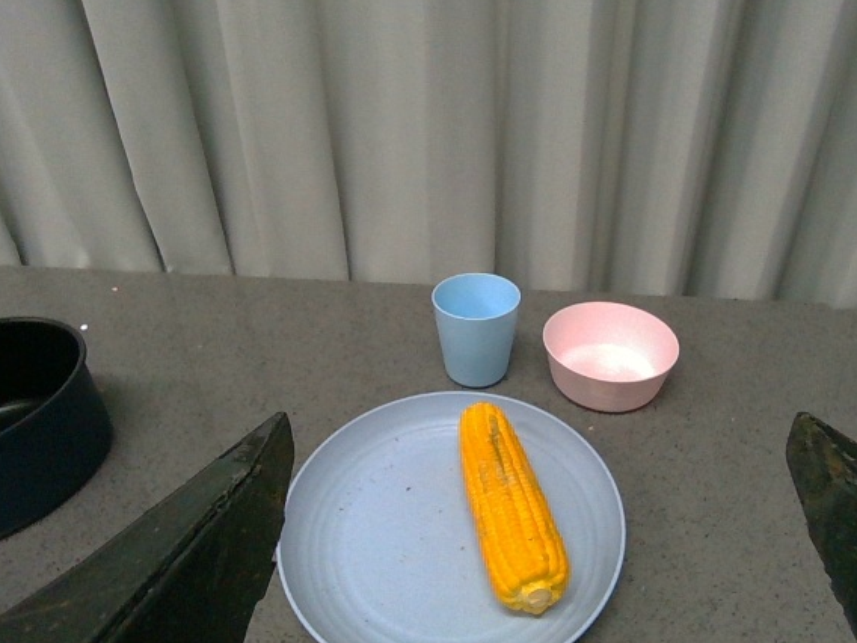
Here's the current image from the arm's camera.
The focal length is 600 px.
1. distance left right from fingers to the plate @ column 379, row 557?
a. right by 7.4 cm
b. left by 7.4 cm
b
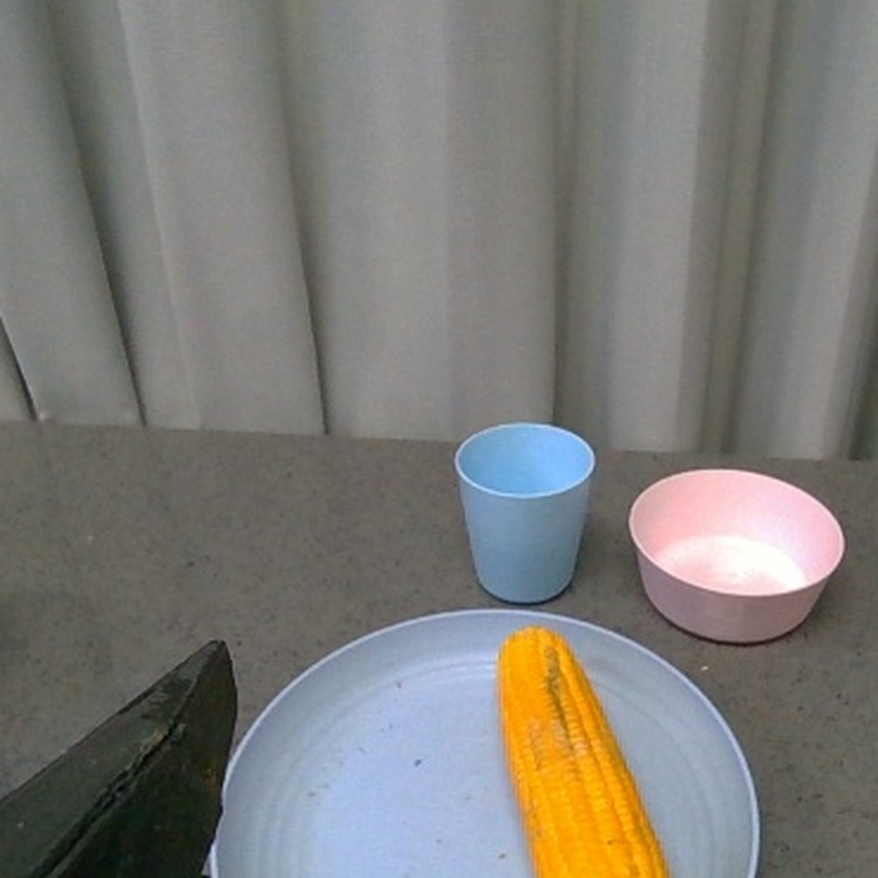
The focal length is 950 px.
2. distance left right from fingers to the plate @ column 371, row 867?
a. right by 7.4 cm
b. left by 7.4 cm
b
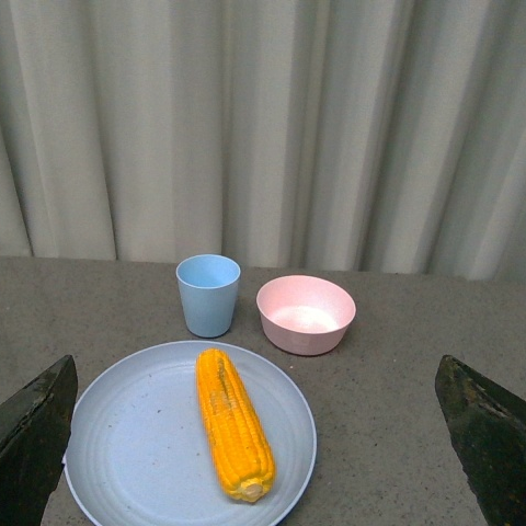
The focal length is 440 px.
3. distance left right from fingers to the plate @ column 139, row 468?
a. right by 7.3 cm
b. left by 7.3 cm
b
